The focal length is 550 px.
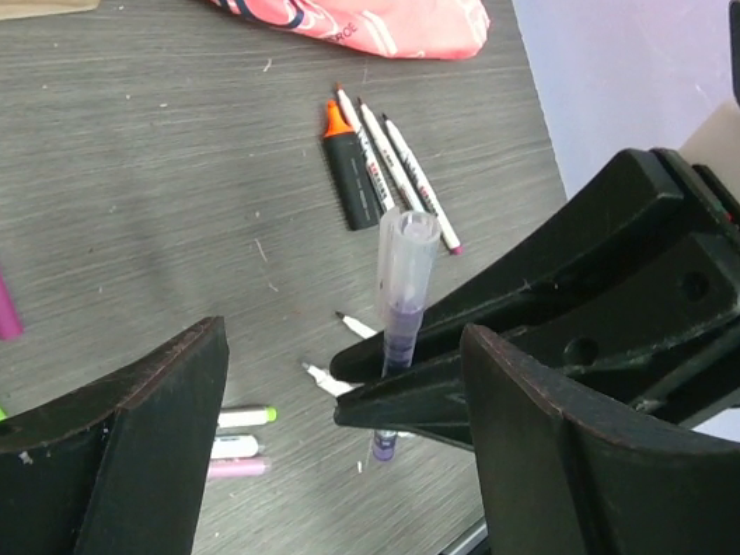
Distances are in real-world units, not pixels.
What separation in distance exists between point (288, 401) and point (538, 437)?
0.296m

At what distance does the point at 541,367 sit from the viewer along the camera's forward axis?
0.362 ft

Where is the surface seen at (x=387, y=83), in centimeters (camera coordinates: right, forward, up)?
(1.5, 46.2, 16.4)

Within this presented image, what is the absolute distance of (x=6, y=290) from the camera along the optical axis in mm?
272

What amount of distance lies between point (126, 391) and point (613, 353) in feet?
0.396

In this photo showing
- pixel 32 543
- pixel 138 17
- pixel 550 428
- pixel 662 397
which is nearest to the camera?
pixel 32 543

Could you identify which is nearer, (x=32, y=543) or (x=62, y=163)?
(x=32, y=543)

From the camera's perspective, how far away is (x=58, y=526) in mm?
62

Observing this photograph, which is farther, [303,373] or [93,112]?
[303,373]

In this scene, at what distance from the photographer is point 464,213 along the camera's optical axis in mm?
500

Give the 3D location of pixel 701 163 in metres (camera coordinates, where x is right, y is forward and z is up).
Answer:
(0.100, 0.168, 0.035)

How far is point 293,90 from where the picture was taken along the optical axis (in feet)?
1.322

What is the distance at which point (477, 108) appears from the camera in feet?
1.737

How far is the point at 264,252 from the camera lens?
1.221 ft

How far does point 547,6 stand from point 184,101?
44.6cm

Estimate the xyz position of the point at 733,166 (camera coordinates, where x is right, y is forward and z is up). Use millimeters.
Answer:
(103, 158, 32)

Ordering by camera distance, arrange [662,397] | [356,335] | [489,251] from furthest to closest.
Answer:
[489,251]
[356,335]
[662,397]

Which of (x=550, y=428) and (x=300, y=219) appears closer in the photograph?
(x=550, y=428)

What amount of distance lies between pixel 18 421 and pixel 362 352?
0.387 ft

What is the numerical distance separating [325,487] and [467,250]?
237mm

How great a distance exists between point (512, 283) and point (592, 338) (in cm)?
3.1

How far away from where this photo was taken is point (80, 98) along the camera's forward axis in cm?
31.1

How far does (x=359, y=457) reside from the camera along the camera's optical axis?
39.9 cm
